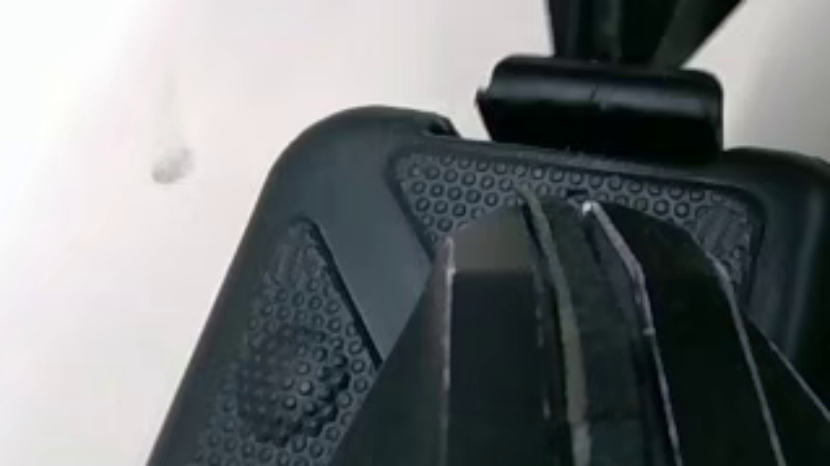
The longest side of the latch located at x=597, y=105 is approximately 27 millimetres.
